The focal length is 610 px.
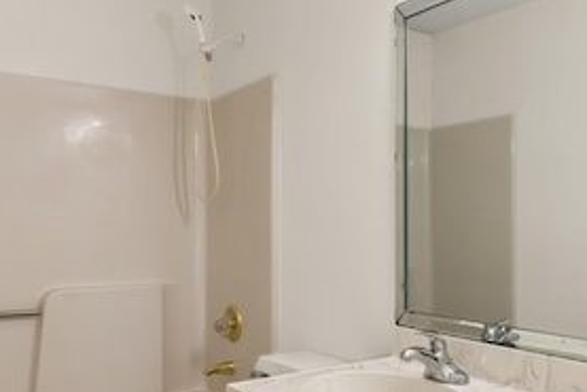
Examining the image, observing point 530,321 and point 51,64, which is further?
point 51,64

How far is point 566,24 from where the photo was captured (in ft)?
4.36

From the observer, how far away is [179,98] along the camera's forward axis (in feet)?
9.94

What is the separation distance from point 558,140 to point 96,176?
207cm

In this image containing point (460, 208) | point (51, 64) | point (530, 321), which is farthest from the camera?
point (51, 64)

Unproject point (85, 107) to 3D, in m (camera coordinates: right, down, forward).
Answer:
(-0.82, -0.36, 2.84)

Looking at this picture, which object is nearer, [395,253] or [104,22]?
[395,253]

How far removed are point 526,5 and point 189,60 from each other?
1903mm

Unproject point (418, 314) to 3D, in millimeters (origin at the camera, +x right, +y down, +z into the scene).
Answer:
(367, 345, 1720)

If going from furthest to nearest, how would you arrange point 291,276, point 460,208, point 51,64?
point 51,64 → point 291,276 → point 460,208

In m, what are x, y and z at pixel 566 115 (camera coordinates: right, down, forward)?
(0.63, -0.19, 1.31)

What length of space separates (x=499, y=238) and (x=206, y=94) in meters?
1.87

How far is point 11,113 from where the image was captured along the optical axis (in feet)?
8.93

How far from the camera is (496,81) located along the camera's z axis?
153cm

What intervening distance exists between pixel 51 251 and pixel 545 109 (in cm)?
210

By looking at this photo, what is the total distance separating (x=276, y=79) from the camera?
2.48 meters

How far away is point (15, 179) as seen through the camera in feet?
8.91

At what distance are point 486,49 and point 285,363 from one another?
1202 mm

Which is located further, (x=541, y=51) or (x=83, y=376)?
(x=83, y=376)

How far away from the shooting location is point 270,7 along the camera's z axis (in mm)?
2562

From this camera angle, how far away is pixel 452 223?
165 cm

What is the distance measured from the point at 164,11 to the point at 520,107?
6.55 ft

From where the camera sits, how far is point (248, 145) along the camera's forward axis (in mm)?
2673
